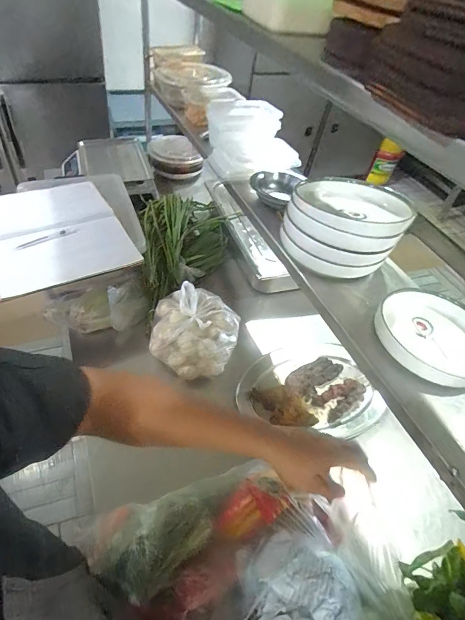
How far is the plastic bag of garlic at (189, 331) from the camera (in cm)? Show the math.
Opposite edges: (216, 294), (176, 375)
Physical span ≈ 22.6 cm
Span in pixels = √((216 − 176)² + (375 − 294)²) = 90 px
Focal length ≈ 350 px
Distance = focal length × physical span / span in pixels = 350 × 22.6 / 90 = 87.9 cm
